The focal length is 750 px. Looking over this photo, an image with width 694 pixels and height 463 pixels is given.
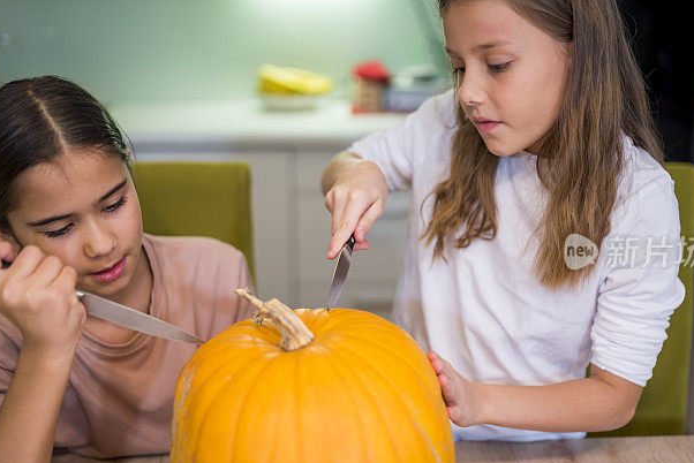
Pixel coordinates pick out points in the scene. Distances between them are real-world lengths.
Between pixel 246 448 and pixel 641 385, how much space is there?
558 millimetres

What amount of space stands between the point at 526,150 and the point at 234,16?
1.82m

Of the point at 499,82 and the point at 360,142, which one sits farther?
the point at 360,142

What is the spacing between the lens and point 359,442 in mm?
616

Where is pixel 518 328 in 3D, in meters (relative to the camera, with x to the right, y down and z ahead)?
(0.25, 0.14, 1.09)

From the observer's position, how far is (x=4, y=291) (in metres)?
0.68

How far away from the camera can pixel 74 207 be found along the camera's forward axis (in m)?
0.88

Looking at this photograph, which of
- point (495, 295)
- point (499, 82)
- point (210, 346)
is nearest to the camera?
point (210, 346)

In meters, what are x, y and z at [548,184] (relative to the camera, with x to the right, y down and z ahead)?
(0.28, -0.07, 1.04)

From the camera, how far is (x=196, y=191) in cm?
133

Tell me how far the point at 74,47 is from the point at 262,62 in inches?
26.0

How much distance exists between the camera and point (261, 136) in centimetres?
215

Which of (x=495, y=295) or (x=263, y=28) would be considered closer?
(x=495, y=295)

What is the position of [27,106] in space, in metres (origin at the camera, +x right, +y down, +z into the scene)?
(-0.37, -0.15, 0.88)

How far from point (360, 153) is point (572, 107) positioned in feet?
1.34

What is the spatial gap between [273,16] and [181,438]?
2.22 metres

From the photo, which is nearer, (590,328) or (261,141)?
(590,328)

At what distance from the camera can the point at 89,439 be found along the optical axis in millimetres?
1020

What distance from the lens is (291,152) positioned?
218 cm

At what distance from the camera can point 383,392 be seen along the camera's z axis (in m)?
0.64

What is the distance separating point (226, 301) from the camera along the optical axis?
113 centimetres

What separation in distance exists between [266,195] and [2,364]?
1.35 meters

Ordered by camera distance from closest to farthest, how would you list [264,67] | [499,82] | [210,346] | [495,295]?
[210,346] → [499,82] → [495,295] → [264,67]
